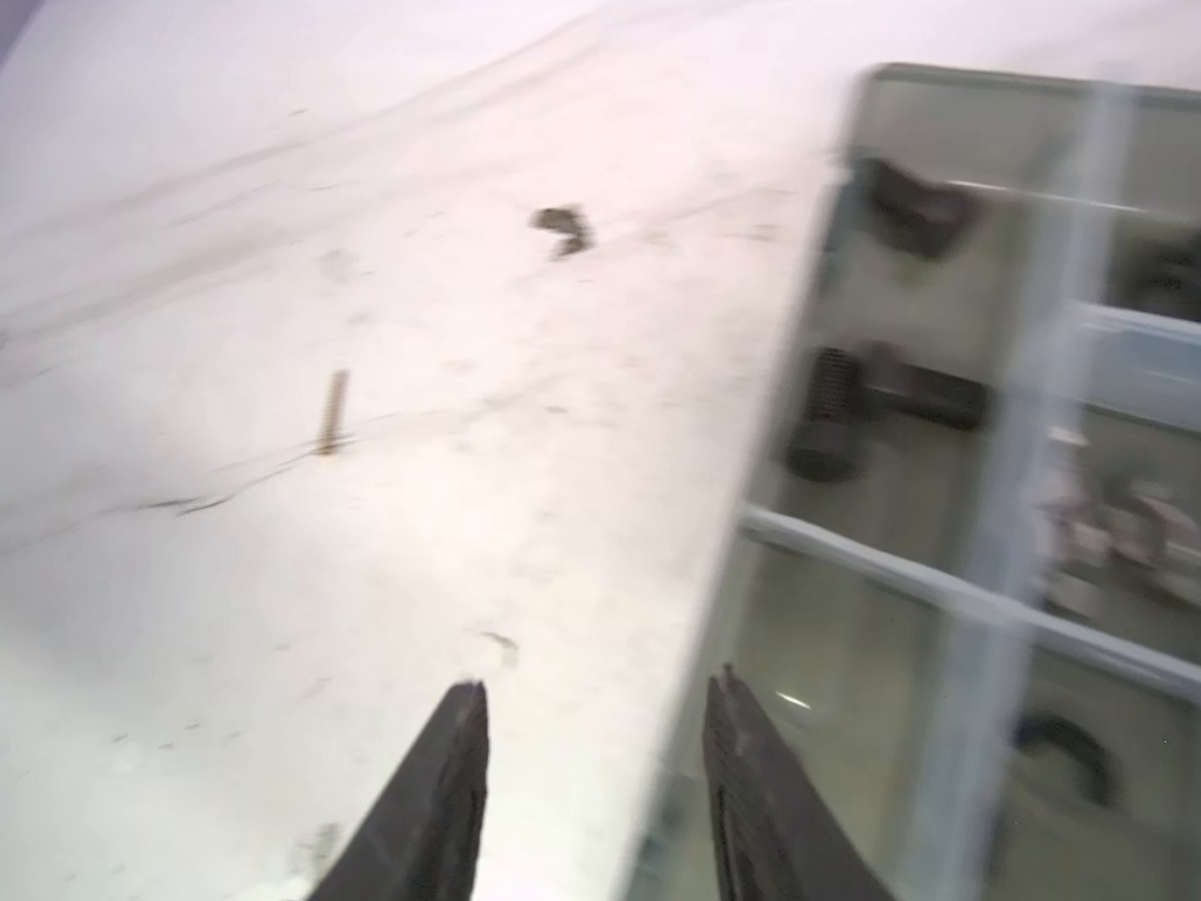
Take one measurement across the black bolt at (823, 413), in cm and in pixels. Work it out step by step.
True span ~ 4.2 cm
Opposite edges: (823, 349), (823, 481)
Span in pixels = 481 - 349 = 132 px
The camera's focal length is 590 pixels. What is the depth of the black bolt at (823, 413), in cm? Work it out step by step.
Depth = focal length * true span / span in pixels = 590 * 4.2 / 132 = 18.8 cm
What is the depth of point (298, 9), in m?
0.383
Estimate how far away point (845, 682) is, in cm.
18.5
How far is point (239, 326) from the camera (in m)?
0.306
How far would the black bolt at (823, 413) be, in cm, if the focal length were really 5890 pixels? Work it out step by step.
Depth = focal length * true span / span in pixels = 5890 * 4.2 / 132 = 187.4 cm
